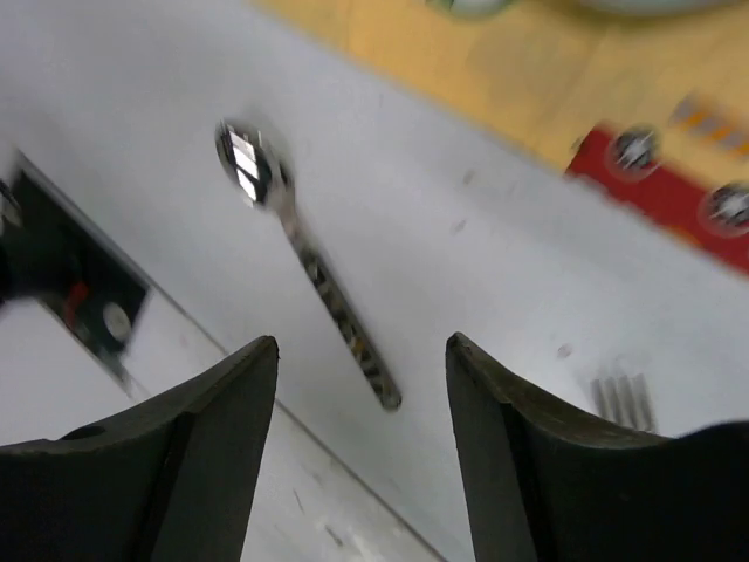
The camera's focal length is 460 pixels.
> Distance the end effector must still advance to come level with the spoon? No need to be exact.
6 inches
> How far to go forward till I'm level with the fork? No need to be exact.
1 inch
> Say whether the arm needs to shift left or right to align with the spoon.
Left
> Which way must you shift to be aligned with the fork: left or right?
Right
